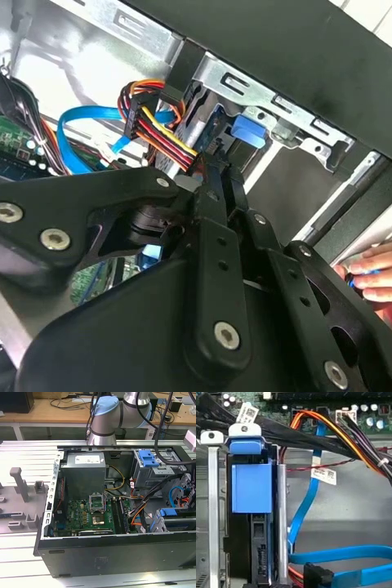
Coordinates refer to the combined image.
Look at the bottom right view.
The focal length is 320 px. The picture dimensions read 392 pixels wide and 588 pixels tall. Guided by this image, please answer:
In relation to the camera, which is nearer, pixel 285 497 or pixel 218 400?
pixel 285 497

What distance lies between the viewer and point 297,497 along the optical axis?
0.34 meters

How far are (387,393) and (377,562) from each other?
0.547ft

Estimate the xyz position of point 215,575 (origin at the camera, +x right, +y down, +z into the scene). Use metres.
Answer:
(-0.043, 0.047, 0.175)

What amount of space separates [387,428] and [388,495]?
0.07m

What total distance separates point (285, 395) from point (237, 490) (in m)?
0.15

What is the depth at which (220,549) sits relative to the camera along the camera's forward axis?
17.8 cm

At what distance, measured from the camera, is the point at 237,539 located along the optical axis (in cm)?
17.7

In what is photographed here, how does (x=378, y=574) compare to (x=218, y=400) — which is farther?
(x=218, y=400)

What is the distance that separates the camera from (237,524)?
6.95 inches

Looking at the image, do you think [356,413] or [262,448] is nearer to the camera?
[262,448]

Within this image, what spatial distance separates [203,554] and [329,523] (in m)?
0.13

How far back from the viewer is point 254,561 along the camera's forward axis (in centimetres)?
17.8

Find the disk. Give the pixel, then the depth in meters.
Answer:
[252, 487], 0.172 meters

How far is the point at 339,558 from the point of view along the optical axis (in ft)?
0.71

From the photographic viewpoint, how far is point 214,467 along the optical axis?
17.2 centimetres

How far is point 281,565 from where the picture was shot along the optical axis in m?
0.19

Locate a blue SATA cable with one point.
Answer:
[376,574]

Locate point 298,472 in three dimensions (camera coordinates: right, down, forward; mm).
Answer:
(4, -18, 333)
